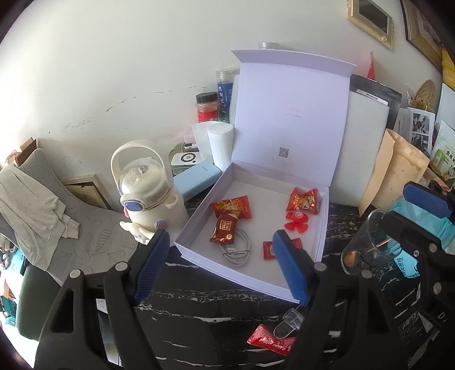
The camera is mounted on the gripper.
Q1. After a quarter turn clockwise of the image, which of the brown foil chocolate packet at (223, 234) or the light-blue rectangular power bank at (204, 174) lies closer to the left edge?
A1. The brown foil chocolate packet

Q2. Switching this landscape shot to portrait by rotating it 90 degrees to the left, is the red-and-gold foil sweet wrapper at (299, 202) below or above the brown foil chocolate packet at (223, 234)?
A2. Above

Q3. If the camera wanted to lean toward the red-and-gold foil sweet wrapper at (299, 202), which way would it lean, left or right?
A3. Right

